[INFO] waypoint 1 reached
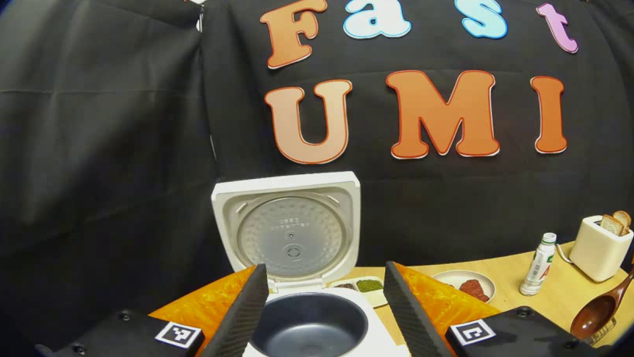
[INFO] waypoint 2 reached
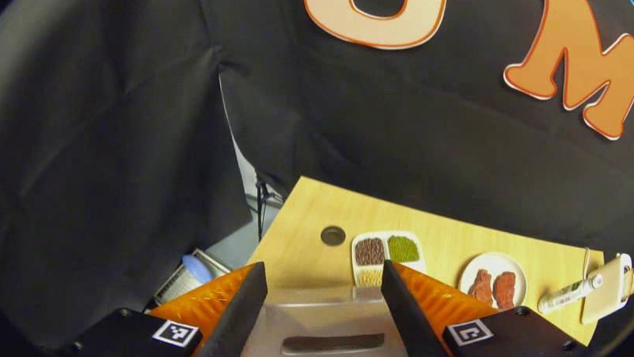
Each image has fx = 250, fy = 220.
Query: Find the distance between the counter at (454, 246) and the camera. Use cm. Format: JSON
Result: {"estimate_cm": 52.5}
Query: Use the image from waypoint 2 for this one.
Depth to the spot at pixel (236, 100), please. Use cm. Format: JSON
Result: {"estimate_cm": 73.7}
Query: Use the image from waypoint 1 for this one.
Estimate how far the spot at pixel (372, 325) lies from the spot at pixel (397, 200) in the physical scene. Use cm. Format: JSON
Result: {"estimate_cm": 51.7}
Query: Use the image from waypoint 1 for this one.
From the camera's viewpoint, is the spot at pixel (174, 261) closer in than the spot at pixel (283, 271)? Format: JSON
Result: {"estimate": false}
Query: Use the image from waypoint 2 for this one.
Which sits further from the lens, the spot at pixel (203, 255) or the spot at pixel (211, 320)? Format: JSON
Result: {"estimate": "spot at pixel (203, 255)"}
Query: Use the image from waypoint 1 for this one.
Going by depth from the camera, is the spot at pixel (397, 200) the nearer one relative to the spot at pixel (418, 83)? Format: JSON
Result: {"estimate": false}
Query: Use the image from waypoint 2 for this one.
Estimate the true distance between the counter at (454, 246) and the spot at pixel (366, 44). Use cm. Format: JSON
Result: {"estimate_cm": 55.9}
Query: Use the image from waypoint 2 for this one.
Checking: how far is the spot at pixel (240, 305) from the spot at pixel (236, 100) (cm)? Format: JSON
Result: {"estimate_cm": 76.1}
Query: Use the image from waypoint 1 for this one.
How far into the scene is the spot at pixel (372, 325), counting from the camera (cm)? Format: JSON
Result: {"estimate_cm": 33.1}
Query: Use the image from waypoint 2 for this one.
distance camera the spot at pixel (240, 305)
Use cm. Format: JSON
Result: {"estimate_cm": 10.1}
